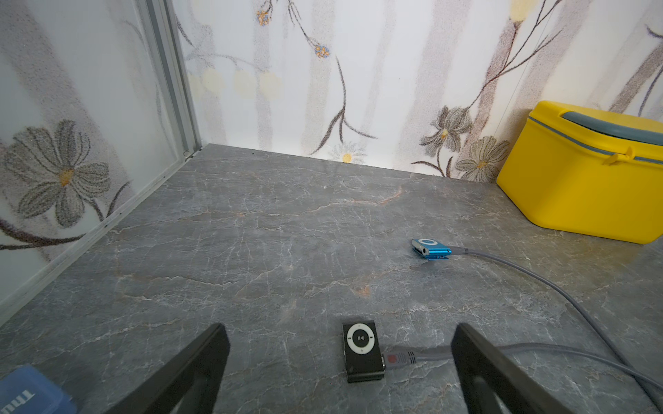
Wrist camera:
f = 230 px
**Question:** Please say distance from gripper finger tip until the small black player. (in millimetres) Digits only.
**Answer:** 104

